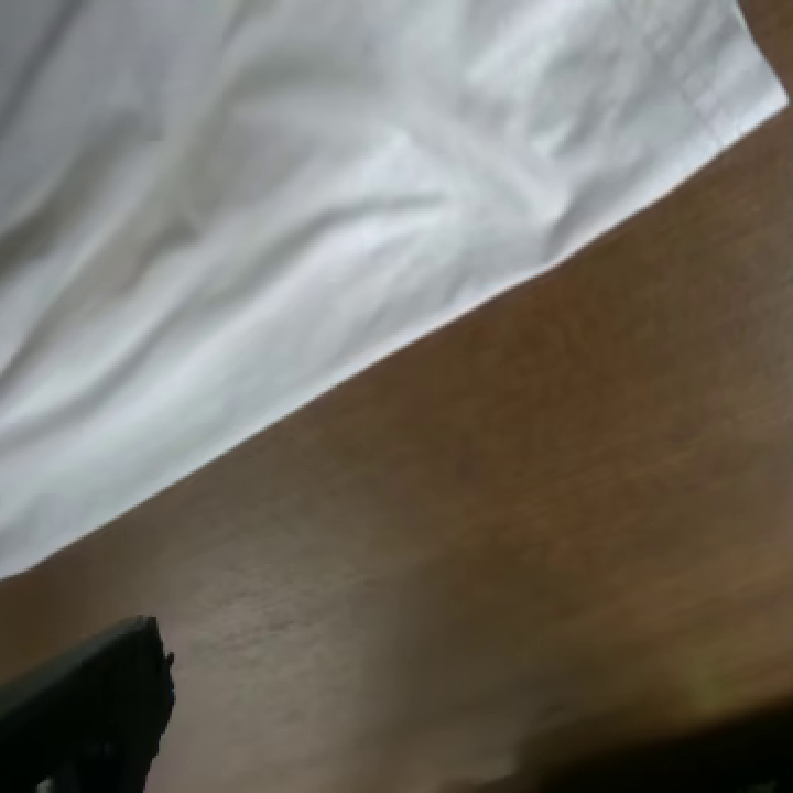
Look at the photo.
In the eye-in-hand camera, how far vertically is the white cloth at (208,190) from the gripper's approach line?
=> 0.036 m up.
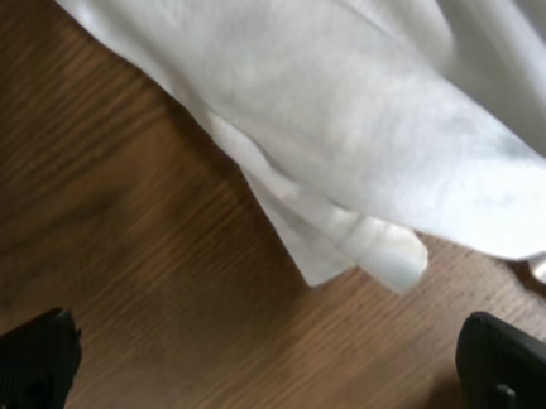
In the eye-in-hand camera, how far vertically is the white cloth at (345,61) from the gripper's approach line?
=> 0.057 m up.
